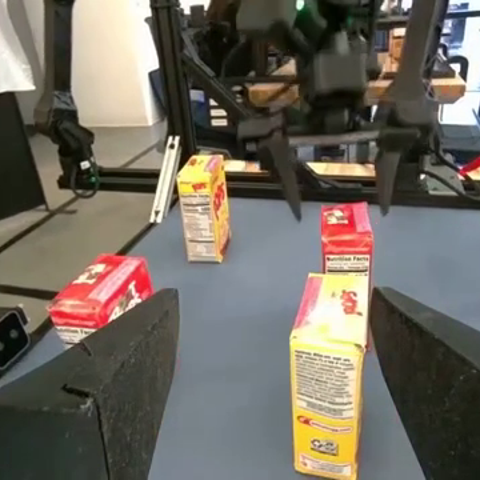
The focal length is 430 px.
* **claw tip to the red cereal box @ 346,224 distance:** 0.266 m
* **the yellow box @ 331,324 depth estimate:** 0.251 m
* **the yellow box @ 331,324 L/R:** right
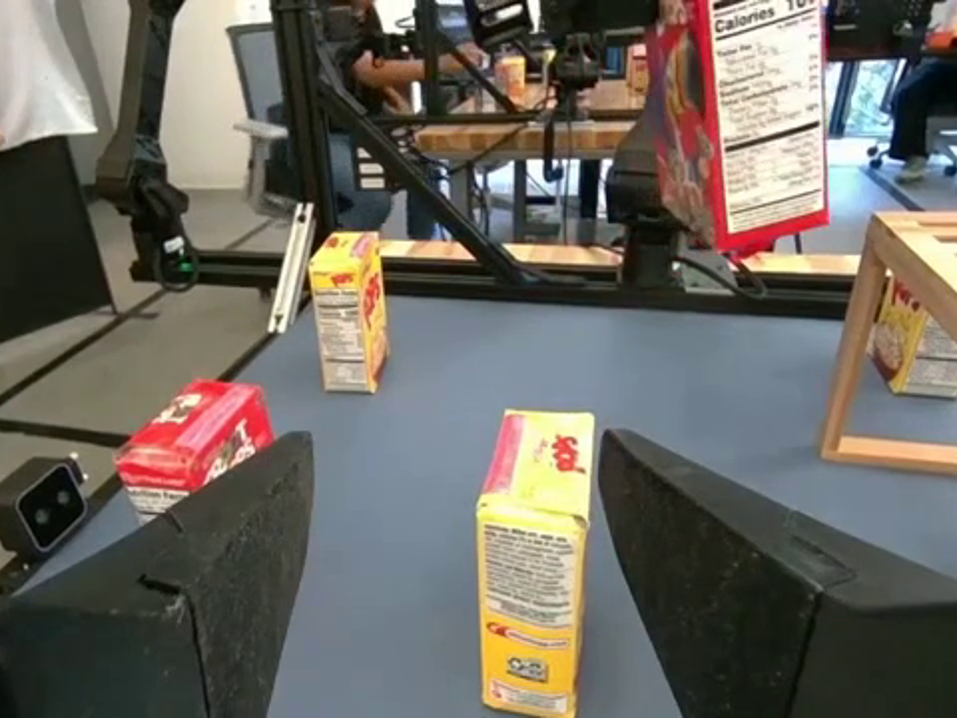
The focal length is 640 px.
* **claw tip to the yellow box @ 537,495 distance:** 0.149 m
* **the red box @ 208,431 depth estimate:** 0.307 m
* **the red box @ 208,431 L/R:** left
